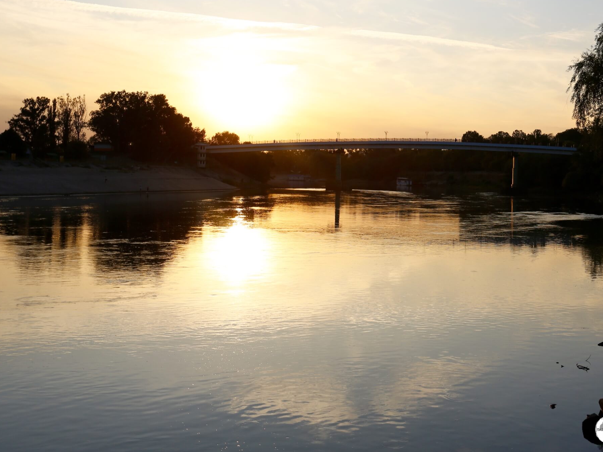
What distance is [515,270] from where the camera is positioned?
31.2m

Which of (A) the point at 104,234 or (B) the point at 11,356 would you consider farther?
(A) the point at 104,234

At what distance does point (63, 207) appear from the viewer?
230ft

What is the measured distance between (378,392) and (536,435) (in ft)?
11.3

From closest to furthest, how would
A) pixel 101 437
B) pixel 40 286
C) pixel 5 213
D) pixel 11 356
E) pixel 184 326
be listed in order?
pixel 101 437 < pixel 11 356 < pixel 184 326 < pixel 40 286 < pixel 5 213

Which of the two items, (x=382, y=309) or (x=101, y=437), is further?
(x=382, y=309)

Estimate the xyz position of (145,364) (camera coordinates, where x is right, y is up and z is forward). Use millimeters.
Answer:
(-3845, -3415, 15393)

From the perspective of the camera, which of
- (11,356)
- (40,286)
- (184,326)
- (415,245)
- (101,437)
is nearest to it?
(101,437)

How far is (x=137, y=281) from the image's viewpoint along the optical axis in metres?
26.1

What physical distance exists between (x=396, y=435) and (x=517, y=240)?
3624 centimetres

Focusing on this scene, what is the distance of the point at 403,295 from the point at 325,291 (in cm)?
308

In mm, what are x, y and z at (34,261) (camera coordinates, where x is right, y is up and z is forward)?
(-13226, -1774, 30968)

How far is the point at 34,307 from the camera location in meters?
21.1

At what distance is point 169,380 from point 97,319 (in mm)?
6315

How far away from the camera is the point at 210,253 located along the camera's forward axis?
35.6m

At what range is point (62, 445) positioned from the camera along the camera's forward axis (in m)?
11.1

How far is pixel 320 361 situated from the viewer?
16.0m

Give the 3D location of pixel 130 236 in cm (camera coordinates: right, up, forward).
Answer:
(-1184, -76, 4320)

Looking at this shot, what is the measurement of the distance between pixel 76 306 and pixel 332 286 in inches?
395

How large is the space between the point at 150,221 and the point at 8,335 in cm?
3904

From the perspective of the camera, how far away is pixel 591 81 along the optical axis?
1315 inches

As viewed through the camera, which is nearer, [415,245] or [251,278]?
[251,278]

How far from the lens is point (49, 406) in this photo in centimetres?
1276
